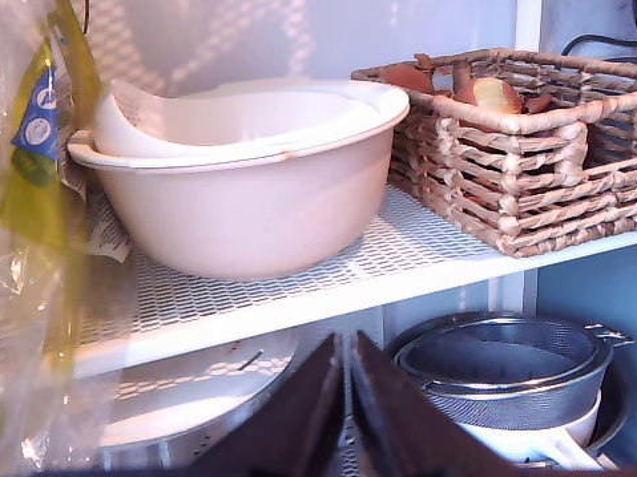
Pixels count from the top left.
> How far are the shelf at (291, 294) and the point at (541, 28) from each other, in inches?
~19.6 inches
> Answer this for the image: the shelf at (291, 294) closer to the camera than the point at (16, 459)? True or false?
false
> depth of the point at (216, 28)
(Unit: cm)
~61.0 centimeters
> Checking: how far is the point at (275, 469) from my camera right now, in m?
~0.078 meters
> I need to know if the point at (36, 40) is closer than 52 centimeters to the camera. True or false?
true
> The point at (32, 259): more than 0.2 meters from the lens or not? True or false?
true
